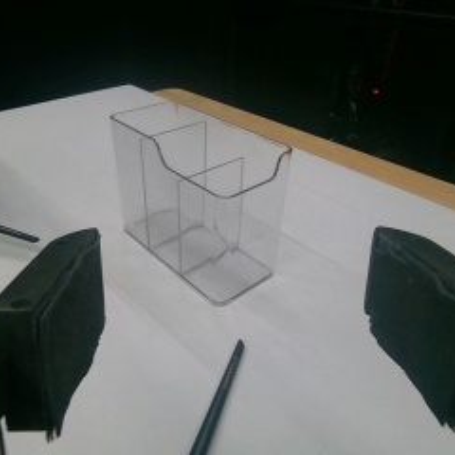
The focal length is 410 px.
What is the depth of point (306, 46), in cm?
158.9
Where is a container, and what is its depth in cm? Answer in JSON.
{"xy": [207, 222], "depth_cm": 25.3}
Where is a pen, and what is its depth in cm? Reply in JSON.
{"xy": [222, 393], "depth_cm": 22.4}
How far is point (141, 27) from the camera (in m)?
1.220
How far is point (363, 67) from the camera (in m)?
1.841
